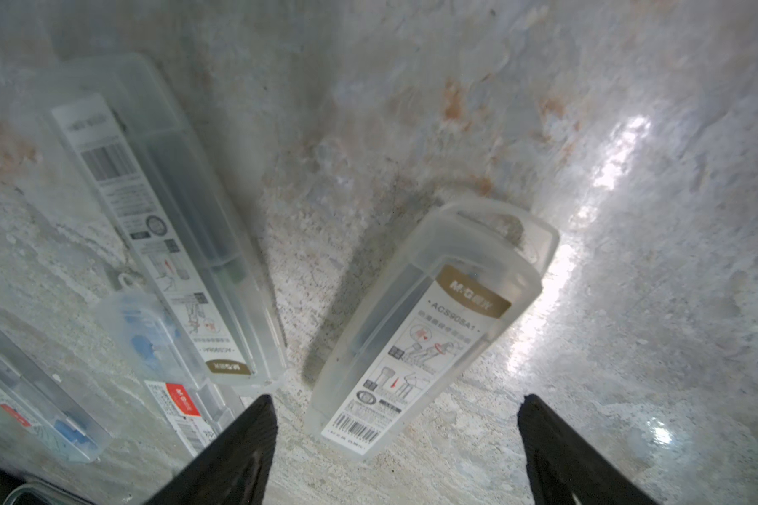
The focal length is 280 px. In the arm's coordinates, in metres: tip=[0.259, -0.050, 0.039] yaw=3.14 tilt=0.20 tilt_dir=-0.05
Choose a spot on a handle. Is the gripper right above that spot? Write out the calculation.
Handle: at (541, 237)
Where the gripper would land: (401, 368)
Gap right in the picture ≈ 0.045 m
Gap up in the picture ≈ 0.048 m
Picture right, in the arm's axes = (cos(yaw), sin(yaw)) = (cos(3.14), sin(3.14)) = (-1.000, 0.002)
Picture up, in the arm's axes = (-sin(yaw), cos(yaw)) = (-0.002, -1.000)
Move = gap right * picture right + gap up * picture up = 0.045 * (-1.000, 0.002) + 0.048 * (-0.002, -1.000) = (-0.045, -0.048) m
New position = tip + move = (0.259, -0.050) + (-0.045, -0.048) = (0.214, -0.098) m
Distance to move = sqrt((-0.045)^2 + (-0.048)^2) = 0.066 m
Lined up (within 0.02 m)? 0.066 >= 0.02, so no
